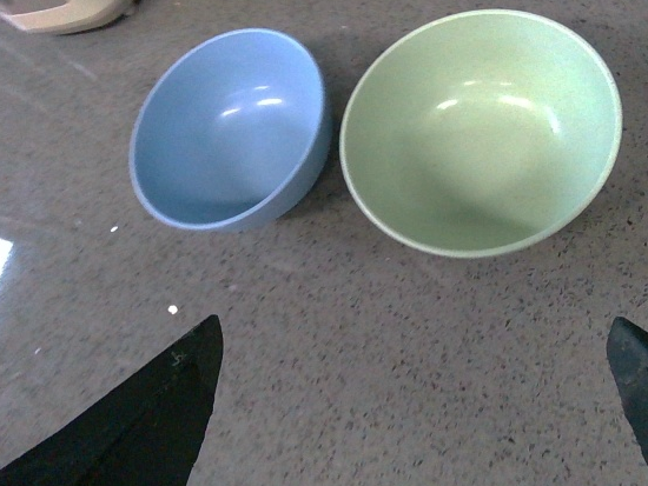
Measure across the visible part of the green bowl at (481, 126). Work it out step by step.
Actual size ≈ 13.1 cm
Opposite edges: (341, 133), (620, 133)
Size in pixels = 620 − 341 = 279 px
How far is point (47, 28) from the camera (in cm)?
42.1
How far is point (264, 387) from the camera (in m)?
0.28
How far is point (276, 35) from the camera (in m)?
0.28
